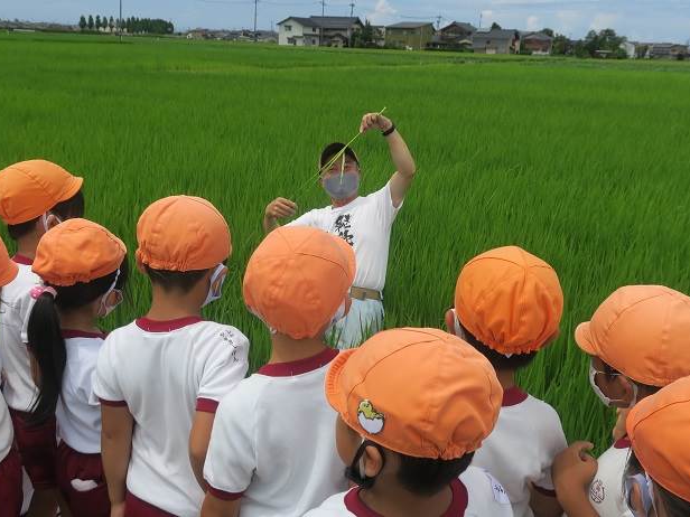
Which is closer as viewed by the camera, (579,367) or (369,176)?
(579,367)

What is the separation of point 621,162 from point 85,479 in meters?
5.21

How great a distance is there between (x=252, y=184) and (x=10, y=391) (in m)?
2.50

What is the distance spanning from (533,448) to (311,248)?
617 millimetres

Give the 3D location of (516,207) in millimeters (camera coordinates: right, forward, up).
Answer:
(1114, 3731, 331)

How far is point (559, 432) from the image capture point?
1221mm

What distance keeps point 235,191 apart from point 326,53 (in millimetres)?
30728

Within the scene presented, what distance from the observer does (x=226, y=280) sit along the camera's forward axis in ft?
8.62

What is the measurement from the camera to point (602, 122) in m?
7.78

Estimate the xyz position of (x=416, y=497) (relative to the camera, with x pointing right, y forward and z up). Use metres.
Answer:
(0.10, 0.85, -0.35)

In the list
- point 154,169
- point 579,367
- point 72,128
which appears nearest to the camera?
point 579,367

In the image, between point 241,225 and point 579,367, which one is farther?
point 241,225

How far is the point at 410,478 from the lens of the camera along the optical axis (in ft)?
2.69

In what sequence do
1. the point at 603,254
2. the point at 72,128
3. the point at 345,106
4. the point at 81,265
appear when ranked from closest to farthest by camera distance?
the point at 81,265
the point at 603,254
the point at 72,128
the point at 345,106

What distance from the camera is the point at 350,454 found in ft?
2.98

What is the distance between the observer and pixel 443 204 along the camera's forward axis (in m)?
3.70

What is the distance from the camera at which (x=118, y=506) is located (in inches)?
55.7

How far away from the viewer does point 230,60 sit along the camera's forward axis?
20003mm

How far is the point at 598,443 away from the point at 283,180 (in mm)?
2937

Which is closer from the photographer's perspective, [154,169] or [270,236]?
[270,236]

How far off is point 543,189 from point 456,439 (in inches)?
146

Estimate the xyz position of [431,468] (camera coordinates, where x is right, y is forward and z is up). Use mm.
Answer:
(123, 815, -300)

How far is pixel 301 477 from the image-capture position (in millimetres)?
1144
